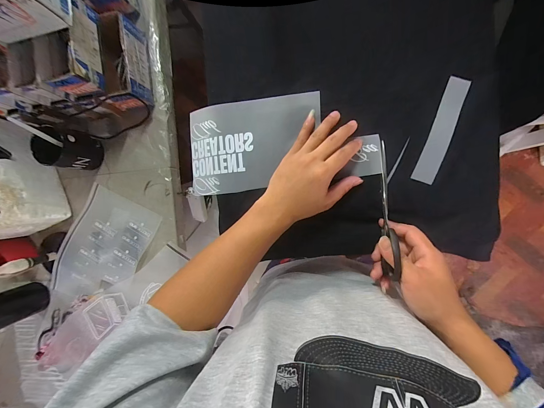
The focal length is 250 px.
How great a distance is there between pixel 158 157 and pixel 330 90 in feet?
1.32

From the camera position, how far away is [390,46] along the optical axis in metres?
0.35

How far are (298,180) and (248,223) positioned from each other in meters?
0.09

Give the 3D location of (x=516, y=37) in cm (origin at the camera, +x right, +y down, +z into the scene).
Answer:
(40.5, -27.5, 40.6)

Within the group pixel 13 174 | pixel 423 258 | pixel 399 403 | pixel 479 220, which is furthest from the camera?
pixel 13 174

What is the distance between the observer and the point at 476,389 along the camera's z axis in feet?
0.64

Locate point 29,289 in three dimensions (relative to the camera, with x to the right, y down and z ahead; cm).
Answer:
(-61.6, 21.7, 63.2)

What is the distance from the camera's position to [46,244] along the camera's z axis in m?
0.64

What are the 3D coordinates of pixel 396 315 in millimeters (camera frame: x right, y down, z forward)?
(146, 131, 284)

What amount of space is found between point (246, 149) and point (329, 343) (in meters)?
0.28

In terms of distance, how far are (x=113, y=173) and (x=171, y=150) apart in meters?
0.16

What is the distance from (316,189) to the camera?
1.040ft

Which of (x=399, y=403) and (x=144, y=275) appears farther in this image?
(x=144, y=275)

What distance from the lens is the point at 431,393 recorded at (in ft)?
0.62

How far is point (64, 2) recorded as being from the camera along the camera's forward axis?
1.316ft

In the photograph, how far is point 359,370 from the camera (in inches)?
8.36

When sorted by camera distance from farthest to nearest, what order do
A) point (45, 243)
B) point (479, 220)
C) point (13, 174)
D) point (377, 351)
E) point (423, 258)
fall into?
point (45, 243)
point (13, 174)
point (479, 220)
point (423, 258)
point (377, 351)

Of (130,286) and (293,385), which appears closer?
(293,385)

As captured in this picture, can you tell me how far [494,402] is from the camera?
0.599ft

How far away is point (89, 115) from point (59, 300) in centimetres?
48.7

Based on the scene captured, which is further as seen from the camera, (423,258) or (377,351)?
(423,258)

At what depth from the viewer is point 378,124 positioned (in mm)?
362

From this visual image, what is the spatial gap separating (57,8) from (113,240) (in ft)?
1.45
